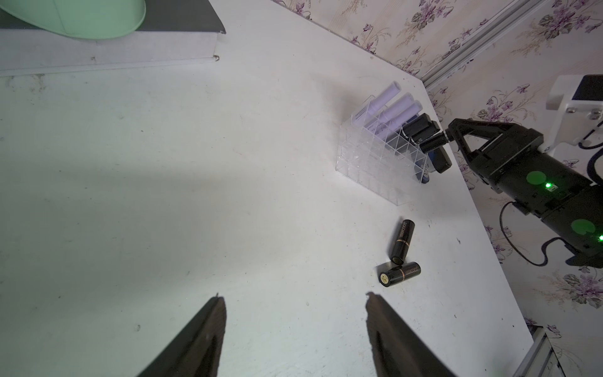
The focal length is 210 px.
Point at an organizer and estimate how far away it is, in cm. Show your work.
Position in the image: (373, 170)
Opposite edges: (355, 181), (401, 136)
Size in the image = √((401 − 355)² + (181 − 136)²) = 64 px
True size ≈ 10.5 cm
Distance from the camera = focal length × true size / size in the image = 210 × 10.5 / 64 = 34.5 cm
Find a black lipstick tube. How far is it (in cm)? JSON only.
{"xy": [407, 226], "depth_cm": 35.1}
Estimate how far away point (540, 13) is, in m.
0.545
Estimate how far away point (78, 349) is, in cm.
14.1
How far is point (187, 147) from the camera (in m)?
0.224
